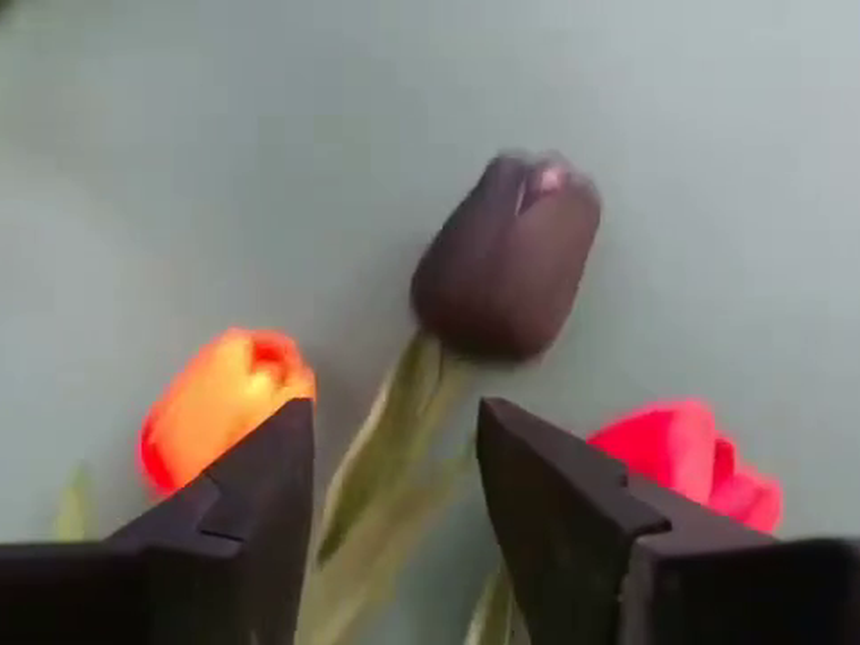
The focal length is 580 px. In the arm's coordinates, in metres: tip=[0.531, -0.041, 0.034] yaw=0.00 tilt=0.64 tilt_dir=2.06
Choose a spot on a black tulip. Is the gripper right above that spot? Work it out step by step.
Black tulip: at (507, 257)
Spot straight below the gripper: (435, 424)
Gap right in the image ≈ 0.020 m
Gap up in the image ≈ 0.029 m
Image right, in the arm's axes = (cos(yaw), sin(yaw)) = (cos(0.00), sin(0.00)) = (1.000, 0.000)
Image up, in the arm's axes = (-sin(yaw), cos(yaw)) = (0.000, 1.000)
Move = gap right * image right + gap up * image up = 0.020 * (1.000, 0.000) + 0.029 * (0.000, 1.000) = (0.020, 0.029) m
Target = tip + move = (0.531, -0.041) + (0.020, 0.029) = (0.551, -0.012) m
Distance to move = sqrt(0.020^2 + 0.029^2) = 0.035 m
Lined up (within 0.02 m)? 0.035 >= 0.02, so no
